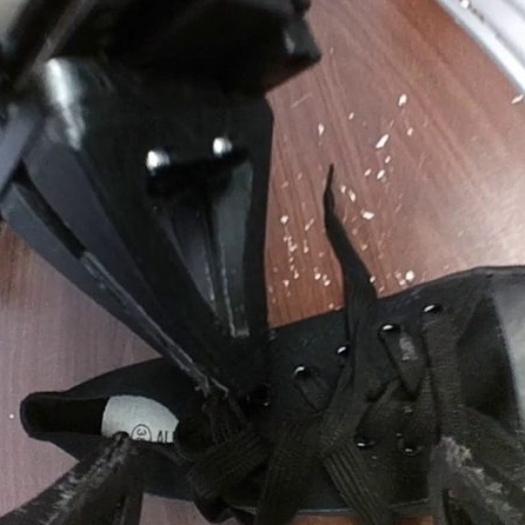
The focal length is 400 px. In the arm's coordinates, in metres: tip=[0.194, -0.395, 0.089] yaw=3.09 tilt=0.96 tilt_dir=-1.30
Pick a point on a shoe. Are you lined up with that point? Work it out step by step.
Shoe: at (460, 384)
Going straight down, the gripper lands at: (317, 456)
Gap right in the image ~ 0.045 m
Gap up in the image ~ 0.019 m
Image right, in the arm's axes = (cos(yaw), sin(yaw)) = (cos(3.09), sin(3.09)) = (-0.999, 0.052)
Image up, in the arm's axes = (-sin(yaw), cos(yaw)) = (-0.052, -0.999)
Move = gap right * image right + gap up * image up = 0.045 * (-0.999, 0.052) + 0.019 * (-0.052, -0.999) = (-0.046, -0.017) m
Target = tip + move = (0.194, -0.395) + (-0.046, -0.017) = (0.148, -0.412) m
Length of the move = sqrt((-0.046)**2 + (-0.017)**2) = 0.049 m
Lined up (within 0.02 m)? 0.049 >= 0.02, so no
